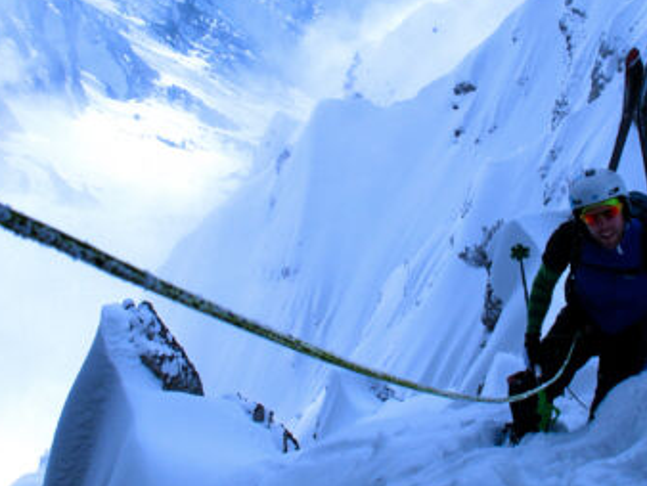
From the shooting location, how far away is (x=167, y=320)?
5359 cm

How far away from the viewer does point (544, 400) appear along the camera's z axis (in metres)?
3.86

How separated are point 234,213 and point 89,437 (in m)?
53.5

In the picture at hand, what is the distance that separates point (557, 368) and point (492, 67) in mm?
42750

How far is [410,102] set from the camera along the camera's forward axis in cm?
5111

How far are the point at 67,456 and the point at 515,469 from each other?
20.6 ft

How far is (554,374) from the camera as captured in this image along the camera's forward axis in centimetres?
389

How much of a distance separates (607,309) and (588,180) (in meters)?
0.72

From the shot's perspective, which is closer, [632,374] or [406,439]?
[632,374]

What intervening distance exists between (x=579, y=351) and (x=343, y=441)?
2.36 m

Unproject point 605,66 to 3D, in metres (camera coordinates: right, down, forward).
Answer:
(9.11, -5.71, 22.56)

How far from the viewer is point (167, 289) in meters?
1.92

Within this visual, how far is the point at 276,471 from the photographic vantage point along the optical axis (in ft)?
18.8

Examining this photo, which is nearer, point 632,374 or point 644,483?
point 644,483

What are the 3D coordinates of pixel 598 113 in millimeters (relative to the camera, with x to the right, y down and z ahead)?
(8247, -3875, 20976)

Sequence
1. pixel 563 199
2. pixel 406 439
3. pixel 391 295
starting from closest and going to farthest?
1. pixel 406 439
2. pixel 563 199
3. pixel 391 295

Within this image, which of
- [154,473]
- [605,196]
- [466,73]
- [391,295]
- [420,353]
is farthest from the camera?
[466,73]

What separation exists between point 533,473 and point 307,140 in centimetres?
5135

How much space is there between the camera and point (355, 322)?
38754 millimetres

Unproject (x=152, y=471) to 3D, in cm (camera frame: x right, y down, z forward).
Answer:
(-152, 205, 652)

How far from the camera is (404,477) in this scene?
160 inches

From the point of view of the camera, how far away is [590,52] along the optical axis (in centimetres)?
2898

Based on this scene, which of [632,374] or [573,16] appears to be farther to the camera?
[573,16]
